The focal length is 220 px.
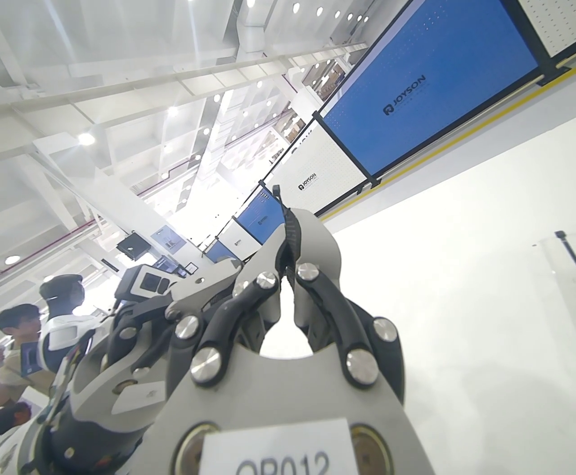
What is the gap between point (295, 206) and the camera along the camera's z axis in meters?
3.184

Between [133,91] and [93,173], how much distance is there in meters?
2.414

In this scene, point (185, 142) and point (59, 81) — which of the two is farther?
point (185, 142)

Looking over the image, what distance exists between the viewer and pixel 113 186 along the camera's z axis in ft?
17.266

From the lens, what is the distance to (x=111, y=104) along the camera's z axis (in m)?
5.000

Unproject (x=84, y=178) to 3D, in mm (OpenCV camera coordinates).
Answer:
(-5170, -1226, 4930)

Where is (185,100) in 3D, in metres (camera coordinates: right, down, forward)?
(-3.141, -3.771, 5.904)

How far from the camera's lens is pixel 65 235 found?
19.607 feet

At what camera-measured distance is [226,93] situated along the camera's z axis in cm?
706.1

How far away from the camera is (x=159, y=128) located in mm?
6411

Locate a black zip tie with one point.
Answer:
[277, 193]

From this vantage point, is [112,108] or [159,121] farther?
[159,121]

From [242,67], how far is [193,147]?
3334 millimetres

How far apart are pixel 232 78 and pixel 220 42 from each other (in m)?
1.136

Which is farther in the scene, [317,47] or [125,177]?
[317,47]

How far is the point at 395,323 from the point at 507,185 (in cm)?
25.1

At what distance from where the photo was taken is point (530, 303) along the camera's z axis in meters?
0.181

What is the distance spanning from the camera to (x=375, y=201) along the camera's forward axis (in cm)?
212.5
